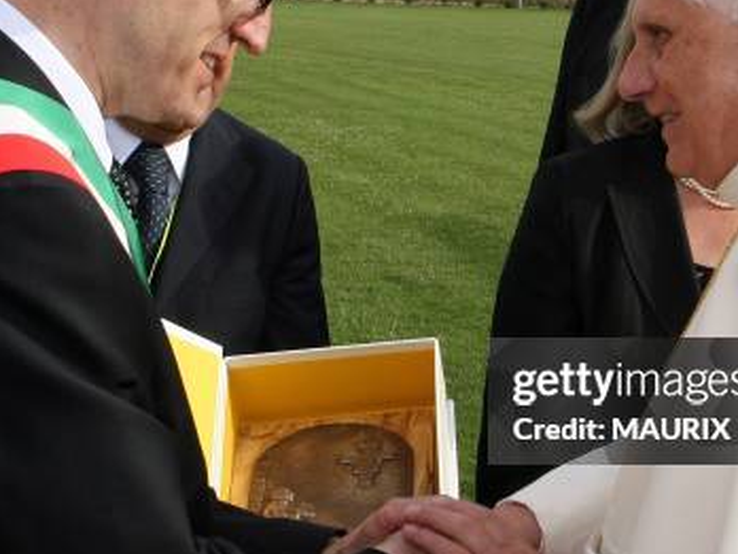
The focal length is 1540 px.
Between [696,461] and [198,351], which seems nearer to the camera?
[696,461]

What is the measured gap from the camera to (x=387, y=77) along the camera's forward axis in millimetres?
27669

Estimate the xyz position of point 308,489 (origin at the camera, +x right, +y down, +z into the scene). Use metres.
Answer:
(-0.13, 0.45, 3.29)

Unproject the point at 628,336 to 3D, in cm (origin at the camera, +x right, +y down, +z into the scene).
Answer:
(66, 15, 391)

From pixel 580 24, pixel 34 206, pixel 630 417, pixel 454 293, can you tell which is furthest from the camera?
pixel 454 293

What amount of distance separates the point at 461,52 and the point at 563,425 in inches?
1261

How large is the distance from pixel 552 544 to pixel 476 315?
7.46 metres

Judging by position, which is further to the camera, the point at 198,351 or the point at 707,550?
the point at 198,351

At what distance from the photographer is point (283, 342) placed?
4.31 meters

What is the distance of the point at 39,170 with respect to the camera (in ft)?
6.78

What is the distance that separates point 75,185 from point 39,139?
95mm

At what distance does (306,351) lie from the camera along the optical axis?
128 inches

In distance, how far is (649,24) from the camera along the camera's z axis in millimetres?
2871

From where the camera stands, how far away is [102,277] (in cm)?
209

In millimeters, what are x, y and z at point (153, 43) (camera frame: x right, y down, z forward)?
(-341, -369, 2424)

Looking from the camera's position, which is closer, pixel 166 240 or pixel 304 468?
pixel 304 468

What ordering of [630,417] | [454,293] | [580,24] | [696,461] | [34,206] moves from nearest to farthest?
[34,206] < [696,461] < [630,417] < [580,24] < [454,293]

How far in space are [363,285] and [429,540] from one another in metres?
8.67

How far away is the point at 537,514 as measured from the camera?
317 centimetres

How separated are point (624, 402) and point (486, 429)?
481 mm

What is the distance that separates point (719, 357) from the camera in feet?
8.23

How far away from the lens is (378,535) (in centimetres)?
298

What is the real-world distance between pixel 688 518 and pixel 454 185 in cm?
1368
